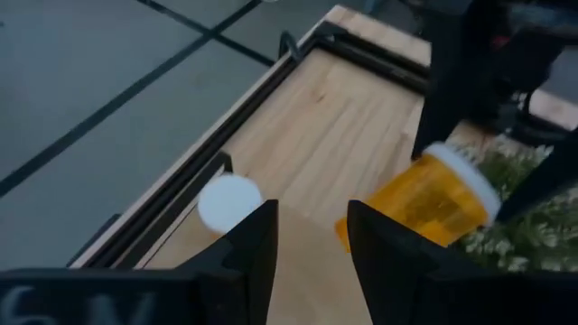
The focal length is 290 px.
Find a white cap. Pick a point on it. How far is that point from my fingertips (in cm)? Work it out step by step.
Where the fingertips would meet: pixel (318, 216), depth ~ 11.0 cm
White cap: pixel (229, 197), depth ~ 21.1 cm
Ahead = object depth - fingertip depth = 21.1 - 11.0 = 10.1 cm
Right of the fingertips ~ -5.4 cm
Down from the fingertips ~ 0.4 cm
Total distance = sqrt(ahead**2 + right**2 + down**2) = sqrt(10.1**2 + (-5.4)**2 + 0.4**2) = 11.5 cm
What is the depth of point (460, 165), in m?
0.135
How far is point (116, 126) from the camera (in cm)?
148.6
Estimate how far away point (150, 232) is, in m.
0.383
